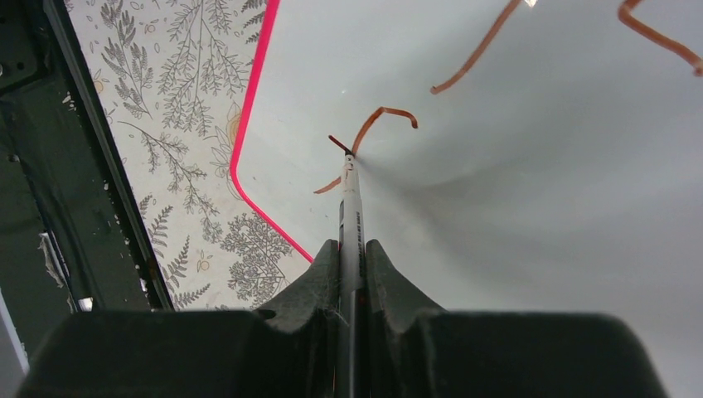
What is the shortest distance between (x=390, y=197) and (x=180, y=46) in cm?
23.1

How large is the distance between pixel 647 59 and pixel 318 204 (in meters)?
0.17

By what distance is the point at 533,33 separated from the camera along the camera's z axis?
0.11 metres

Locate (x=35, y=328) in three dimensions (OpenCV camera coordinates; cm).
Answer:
(-27.3, 10.7, 30.2)

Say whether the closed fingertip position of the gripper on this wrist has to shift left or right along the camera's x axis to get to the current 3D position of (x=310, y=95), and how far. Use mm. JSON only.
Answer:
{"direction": "left", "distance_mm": 21}

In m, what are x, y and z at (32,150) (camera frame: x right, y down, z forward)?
(-0.273, -0.045, 0.300)

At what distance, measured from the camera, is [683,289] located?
0.13 meters

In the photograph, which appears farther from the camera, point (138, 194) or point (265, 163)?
point (138, 194)

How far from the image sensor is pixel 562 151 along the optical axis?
0.13m

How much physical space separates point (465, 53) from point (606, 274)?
0.348ft

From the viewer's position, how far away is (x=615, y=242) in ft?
0.45

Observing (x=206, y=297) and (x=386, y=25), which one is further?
(x=206, y=297)

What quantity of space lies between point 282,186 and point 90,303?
0.703 ft

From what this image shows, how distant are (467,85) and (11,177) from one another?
1.222 feet

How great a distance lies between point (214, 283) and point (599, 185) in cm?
27.5

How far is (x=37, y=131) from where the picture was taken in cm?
30.0

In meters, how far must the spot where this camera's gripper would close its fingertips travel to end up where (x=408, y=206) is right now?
0.05

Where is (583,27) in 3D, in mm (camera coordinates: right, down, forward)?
(67, -52, 104)

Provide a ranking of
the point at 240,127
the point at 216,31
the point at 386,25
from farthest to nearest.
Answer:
the point at 216,31
the point at 240,127
the point at 386,25

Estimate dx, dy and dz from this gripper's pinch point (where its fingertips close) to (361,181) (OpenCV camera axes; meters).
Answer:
(0.004, -0.030, 0.041)

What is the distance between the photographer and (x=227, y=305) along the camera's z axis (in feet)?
0.97

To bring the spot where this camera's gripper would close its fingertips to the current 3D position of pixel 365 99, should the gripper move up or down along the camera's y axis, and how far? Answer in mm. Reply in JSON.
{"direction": "up", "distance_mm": 64}

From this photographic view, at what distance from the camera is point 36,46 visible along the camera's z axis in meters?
0.29

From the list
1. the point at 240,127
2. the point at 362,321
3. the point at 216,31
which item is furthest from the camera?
the point at 216,31

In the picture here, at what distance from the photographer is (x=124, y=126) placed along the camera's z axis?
0.30m

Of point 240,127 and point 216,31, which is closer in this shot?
point 240,127

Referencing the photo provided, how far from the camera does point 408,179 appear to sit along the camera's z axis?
0.566ft
